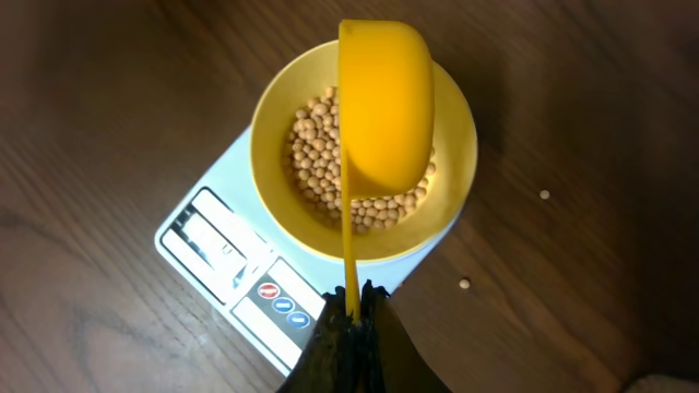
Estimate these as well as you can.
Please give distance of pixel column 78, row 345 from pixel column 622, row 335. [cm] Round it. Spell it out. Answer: Forty-one centimetres.
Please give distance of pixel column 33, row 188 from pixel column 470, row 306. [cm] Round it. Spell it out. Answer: Thirty-five centimetres.
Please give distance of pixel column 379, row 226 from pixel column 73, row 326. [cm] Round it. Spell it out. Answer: Twenty-five centimetres.
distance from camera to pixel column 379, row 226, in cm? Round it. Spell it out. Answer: Twenty-two centimetres.
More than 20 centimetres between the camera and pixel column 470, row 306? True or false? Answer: True.
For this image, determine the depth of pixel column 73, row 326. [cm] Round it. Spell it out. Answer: Twenty-seven centimetres.
